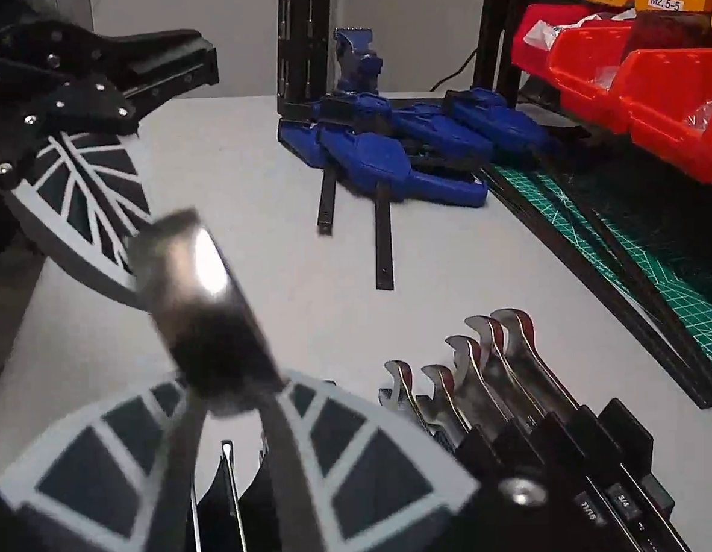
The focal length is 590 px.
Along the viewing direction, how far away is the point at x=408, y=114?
67 cm
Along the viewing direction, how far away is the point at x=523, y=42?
62 cm
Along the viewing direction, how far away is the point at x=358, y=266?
45 cm
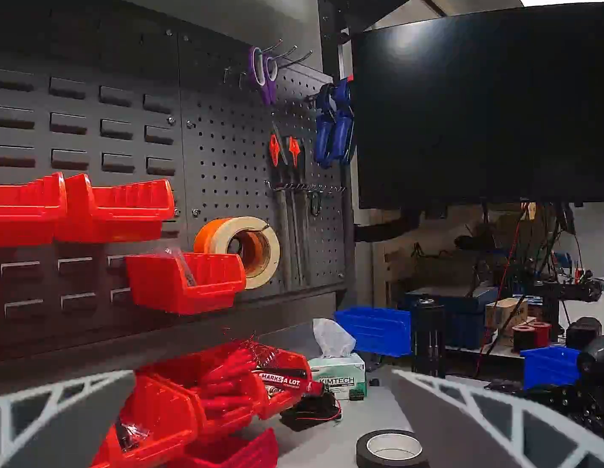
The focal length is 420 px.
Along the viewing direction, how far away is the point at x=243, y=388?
54 cm
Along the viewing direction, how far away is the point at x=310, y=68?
98 cm
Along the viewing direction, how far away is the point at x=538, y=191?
73 cm
